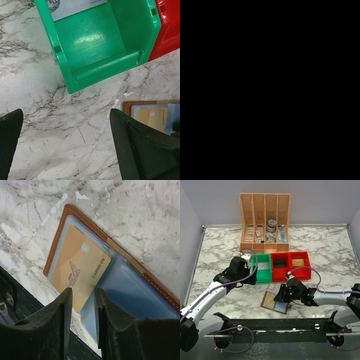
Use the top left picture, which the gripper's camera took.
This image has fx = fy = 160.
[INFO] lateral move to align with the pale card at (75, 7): Right: 1.0 cm.
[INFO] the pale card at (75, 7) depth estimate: 23.1 cm.
